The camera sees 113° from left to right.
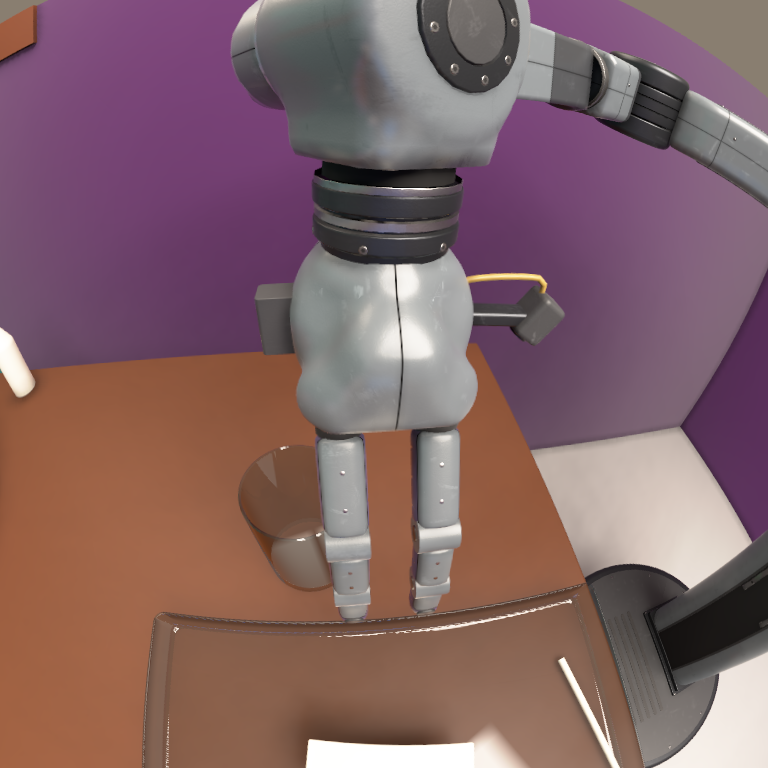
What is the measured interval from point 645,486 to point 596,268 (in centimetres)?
98.9

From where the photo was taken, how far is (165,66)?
0.51 meters

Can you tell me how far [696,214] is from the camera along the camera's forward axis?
2.808 feet

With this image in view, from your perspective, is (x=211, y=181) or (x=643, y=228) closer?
(x=211, y=181)

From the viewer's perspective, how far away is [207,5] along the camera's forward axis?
442 millimetres

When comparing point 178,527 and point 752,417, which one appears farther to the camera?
point 752,417

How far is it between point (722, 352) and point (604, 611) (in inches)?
52.27

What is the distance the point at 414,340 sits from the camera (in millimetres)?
134

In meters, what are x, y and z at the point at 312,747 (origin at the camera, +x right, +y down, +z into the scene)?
(-0.059, 0.301, 0.220)

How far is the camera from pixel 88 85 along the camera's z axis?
480 millimetres

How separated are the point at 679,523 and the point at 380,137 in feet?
5.78

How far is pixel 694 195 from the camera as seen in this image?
32.01 inches

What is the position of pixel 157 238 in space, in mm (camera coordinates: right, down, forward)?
(-527, -339, 760)

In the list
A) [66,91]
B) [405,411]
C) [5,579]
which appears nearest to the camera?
[405,411]

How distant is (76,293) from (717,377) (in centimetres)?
246.5

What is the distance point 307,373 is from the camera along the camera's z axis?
153 mm

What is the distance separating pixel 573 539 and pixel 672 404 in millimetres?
866

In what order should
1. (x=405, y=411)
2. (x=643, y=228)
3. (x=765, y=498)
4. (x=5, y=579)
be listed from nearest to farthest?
(x=405, y=411) → (x=5, y=579) → (x=643, y=228) → (x=765, y=498)

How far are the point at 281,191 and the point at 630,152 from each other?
2.858ft

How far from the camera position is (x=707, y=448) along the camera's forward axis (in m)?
1.43

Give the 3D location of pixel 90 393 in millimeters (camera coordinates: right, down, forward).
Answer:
(-543, 18, 580)

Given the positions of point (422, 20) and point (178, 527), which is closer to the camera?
point (422, 20)

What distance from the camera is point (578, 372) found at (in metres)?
1.24
